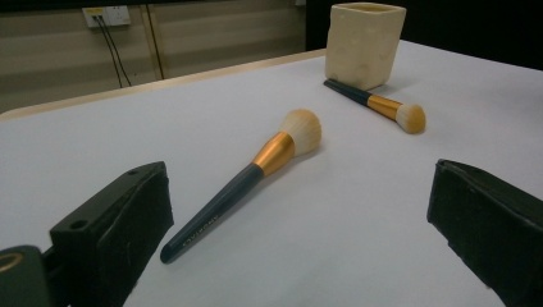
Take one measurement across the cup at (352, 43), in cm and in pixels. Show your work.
Physical span ≈ 9.7 cm
Edges: (328, 40), (396, 50)
Apparent span = √((396 − 328)² + (50 − 40)²) = 69 px
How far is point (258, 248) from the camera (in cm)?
18.9
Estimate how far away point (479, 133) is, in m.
0.317
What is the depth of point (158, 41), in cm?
136.0
